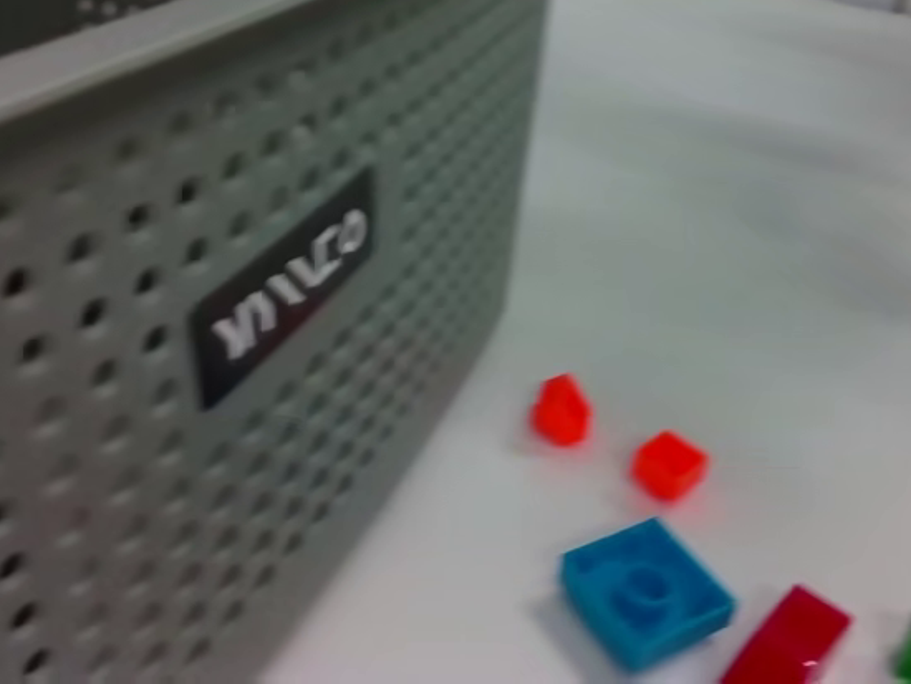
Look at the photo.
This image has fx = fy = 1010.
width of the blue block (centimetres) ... 3.4
